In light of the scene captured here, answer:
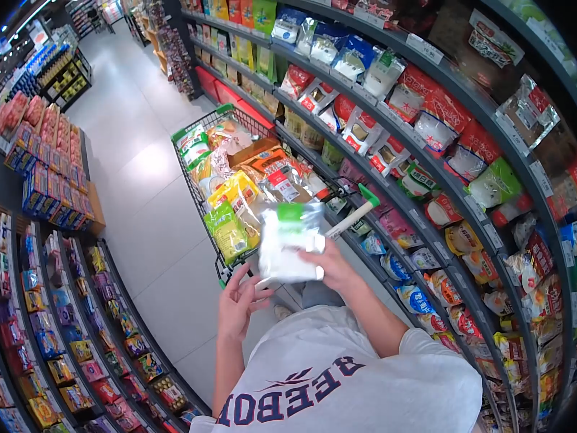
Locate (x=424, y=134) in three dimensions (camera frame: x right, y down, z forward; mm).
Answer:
(431, -263, 570)

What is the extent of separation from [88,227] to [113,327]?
2.988 feet

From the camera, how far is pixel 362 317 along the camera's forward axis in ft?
1.299

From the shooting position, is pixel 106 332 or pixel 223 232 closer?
pixel 223 232

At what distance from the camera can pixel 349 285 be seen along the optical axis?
418 mm

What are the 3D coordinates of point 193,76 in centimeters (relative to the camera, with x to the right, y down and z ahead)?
(-91.1, -139.8, 173.0)

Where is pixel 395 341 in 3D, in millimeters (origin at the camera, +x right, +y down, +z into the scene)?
(209, 235, 341)

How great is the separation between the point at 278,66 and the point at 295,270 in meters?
1.107

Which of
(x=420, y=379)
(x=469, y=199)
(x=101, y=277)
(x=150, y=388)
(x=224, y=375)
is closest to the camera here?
(x=420, y=379)

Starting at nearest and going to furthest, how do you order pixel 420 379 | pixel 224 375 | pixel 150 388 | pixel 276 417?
pixel 420 379
pixel 276 417
pixel 224 375
pixel 150 388

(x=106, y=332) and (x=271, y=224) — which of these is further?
(x=106, y=332)

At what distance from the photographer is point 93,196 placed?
5.150 ft

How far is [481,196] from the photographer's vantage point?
52.4cm

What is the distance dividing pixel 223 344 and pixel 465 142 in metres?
0.844

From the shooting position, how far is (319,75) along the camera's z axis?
76.2 centimetres

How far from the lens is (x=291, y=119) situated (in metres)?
1.211

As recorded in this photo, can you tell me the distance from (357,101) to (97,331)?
5.968ft

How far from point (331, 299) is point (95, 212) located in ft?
6.885

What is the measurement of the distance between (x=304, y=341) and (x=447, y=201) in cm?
75.1

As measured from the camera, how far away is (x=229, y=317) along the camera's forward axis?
37.9cm

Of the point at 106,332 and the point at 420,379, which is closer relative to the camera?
the point at 420,379

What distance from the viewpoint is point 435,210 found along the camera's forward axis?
2.561 ft

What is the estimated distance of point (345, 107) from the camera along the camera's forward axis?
2.956 feet
